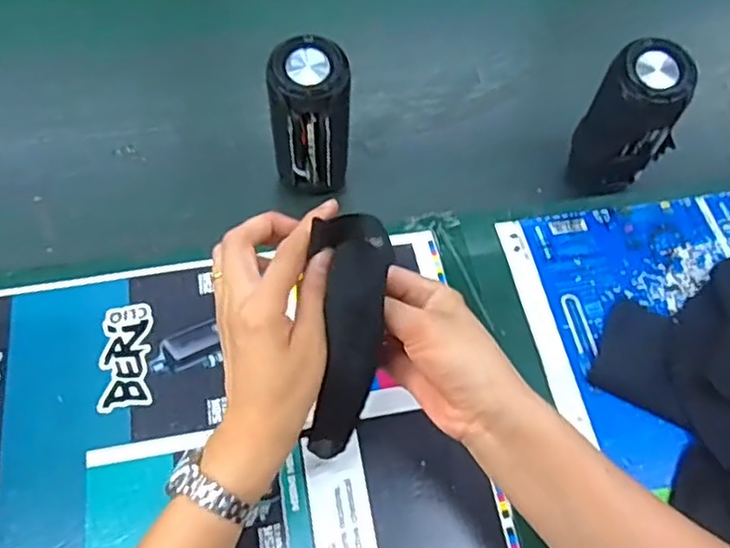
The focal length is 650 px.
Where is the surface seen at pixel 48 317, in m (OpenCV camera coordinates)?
(-0.251, 0.035, 0.517)

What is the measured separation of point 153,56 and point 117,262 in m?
0.248

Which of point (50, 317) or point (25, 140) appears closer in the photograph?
point (50, 317)

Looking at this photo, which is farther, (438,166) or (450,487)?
(438,166)

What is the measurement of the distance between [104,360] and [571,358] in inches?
14.38

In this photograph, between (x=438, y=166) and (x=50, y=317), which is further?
(x=438, y=166)

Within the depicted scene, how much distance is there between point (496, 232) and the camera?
57.3 cm

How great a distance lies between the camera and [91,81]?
65.9 cm

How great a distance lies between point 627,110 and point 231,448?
0.389 meters

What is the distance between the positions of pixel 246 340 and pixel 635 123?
0.352m

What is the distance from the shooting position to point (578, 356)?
0.518m

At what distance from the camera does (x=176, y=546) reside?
36.5 centimetres

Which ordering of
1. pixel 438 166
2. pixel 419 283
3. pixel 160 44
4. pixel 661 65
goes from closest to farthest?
pixel 419 283 < pixel 661 65 < pixel 438 166 < pixel 160 44

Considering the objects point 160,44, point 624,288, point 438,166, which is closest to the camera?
point 624,288

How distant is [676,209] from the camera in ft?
1.943

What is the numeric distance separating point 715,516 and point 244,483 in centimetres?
33.3

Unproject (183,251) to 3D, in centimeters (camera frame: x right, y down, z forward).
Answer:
(-15.4, -1.9, 55.0)

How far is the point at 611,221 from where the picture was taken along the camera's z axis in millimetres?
581

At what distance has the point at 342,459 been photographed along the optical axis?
0.469 meters

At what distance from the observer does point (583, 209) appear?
590 millimetres

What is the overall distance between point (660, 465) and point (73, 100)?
0.620 metres

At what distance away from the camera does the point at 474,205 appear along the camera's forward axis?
0.592m

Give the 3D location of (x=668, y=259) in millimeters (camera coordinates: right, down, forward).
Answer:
(263, -12, 565)
